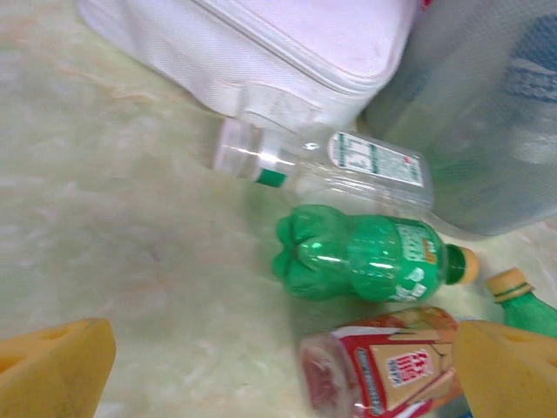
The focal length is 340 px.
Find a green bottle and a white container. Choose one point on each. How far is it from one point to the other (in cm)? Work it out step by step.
Green bottle: at (376, 257), depth ≈ 21.1 cm
White container: at (291, 65), depth ≈ 22.7 cm
Offset across the image ≈ 13.6 cm
Depth offset = 22.7 - 21.1 = 1.6 cm
Total distance = √(offset across the image² + depth offset²) = √(13.6² + 1.6²) = 13.7 cm
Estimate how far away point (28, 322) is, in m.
0.17
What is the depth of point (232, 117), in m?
0.26
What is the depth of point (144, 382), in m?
0.18
